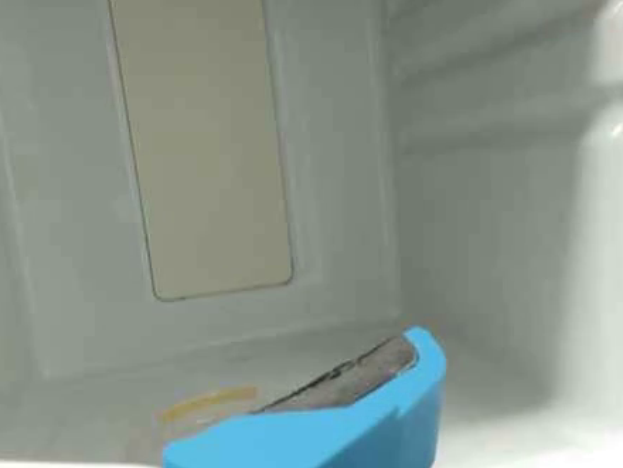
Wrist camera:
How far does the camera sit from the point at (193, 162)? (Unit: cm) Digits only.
44.0
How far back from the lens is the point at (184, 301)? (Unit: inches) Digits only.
17.7
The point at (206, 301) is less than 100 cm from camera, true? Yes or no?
Yes
